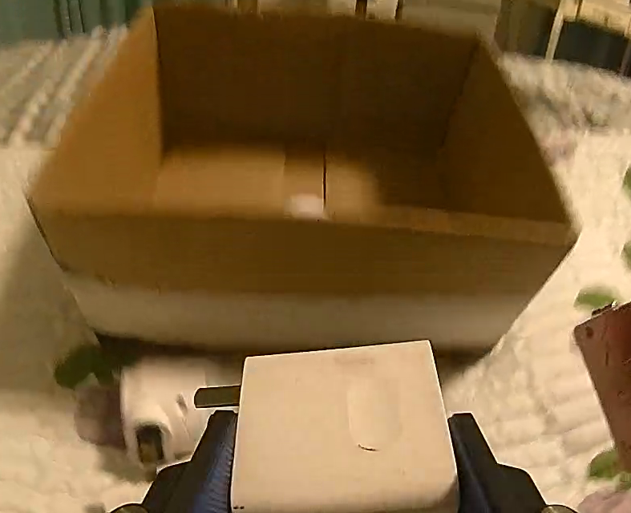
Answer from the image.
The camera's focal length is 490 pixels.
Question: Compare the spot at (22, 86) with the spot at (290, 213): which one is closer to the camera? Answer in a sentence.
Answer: That would be the spot at (290, 213).

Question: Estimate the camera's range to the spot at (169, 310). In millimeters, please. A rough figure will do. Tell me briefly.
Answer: Around 195 mm.

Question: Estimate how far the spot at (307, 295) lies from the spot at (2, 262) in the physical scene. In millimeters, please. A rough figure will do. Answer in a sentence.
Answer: The distance is about 189 mm.

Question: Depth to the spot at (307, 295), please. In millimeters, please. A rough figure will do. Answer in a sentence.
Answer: It's about 189 mm away.

